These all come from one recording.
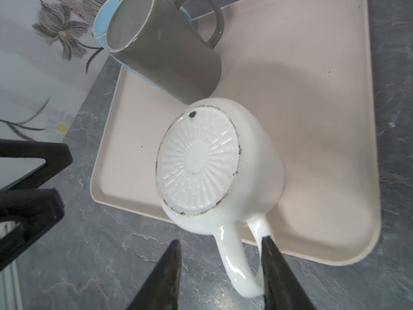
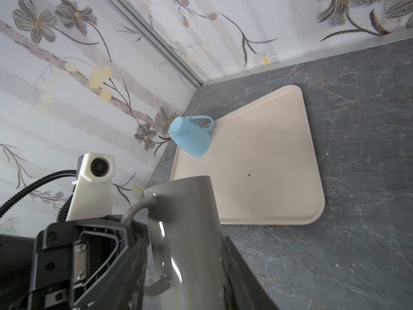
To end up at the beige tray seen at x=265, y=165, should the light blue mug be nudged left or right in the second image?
Right
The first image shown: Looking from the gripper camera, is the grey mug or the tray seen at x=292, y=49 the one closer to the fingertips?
The grey mug
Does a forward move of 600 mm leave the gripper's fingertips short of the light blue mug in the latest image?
No
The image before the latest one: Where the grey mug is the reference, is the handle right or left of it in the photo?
Right
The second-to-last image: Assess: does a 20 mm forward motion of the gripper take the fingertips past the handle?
Yes
